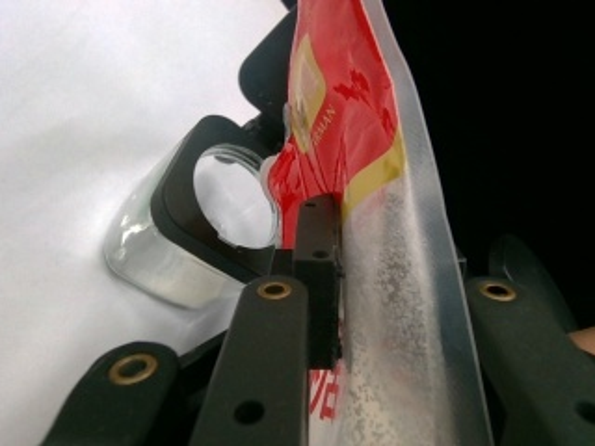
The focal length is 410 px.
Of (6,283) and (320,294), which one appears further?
(6,283)

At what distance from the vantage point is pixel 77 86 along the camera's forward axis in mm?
256

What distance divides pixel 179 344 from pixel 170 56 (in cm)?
21.3

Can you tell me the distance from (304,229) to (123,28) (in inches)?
10.76

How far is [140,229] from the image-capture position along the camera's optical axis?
203 millimetres

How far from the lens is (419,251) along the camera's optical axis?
2.80 inches

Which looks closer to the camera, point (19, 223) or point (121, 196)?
point (19, 223)

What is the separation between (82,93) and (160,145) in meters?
0.05

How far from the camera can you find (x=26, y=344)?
0.19 meters

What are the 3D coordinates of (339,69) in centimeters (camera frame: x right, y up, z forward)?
(1.1, 4.0, 10.5)

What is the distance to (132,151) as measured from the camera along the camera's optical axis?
0.871 feet

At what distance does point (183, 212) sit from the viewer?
179 mm

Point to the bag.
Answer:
(363, 140)

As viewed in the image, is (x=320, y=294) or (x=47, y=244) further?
(x=47, y=244)

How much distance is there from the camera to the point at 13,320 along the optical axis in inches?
7.65

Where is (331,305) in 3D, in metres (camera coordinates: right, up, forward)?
(0.007, -0.017, 0.083)

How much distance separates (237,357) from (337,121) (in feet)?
0.23

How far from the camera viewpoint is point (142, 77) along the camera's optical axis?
0.29 meters
